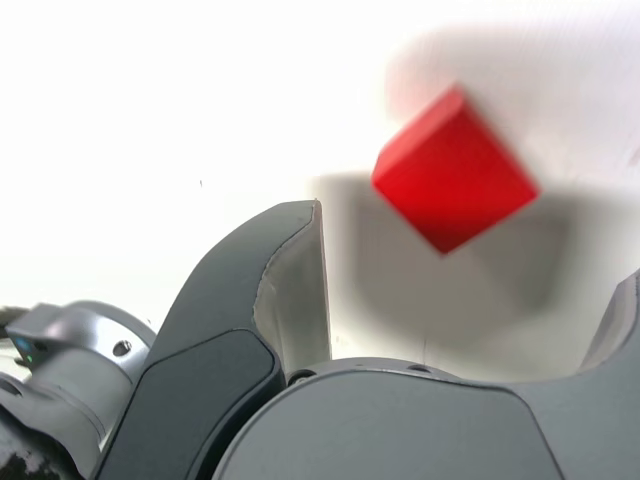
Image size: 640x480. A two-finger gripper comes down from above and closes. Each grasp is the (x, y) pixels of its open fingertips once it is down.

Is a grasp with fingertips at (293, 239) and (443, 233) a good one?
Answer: No

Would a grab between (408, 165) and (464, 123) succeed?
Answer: No

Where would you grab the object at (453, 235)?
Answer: [[361, 172], [546, 166]]

